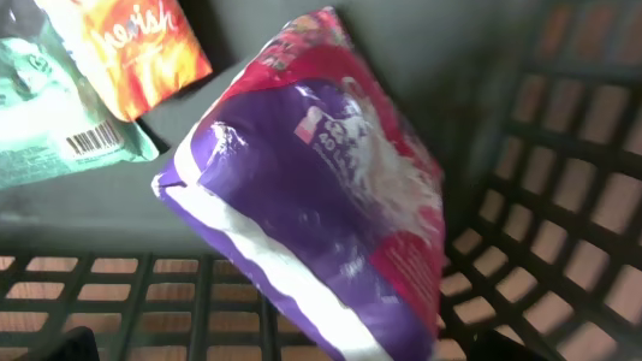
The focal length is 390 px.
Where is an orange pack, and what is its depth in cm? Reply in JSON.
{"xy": [126, 33], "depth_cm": 16.4}
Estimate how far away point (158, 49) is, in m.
0.17
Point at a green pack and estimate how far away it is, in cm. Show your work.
Location: (4, 120)
Edges: (1, 40), (32, 182)
Size in pixels = sqrt((32 - 1)^2 + (182 - 40)^2) = 145 px
Physical size: about 7.2 cm
Depth = focal length * physical size / size in pixels = 390 * 7.2 / 145 = 19.4 cm
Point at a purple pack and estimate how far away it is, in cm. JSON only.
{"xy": [299, 177], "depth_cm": 13.0}
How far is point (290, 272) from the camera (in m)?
0.14
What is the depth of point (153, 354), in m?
0.19
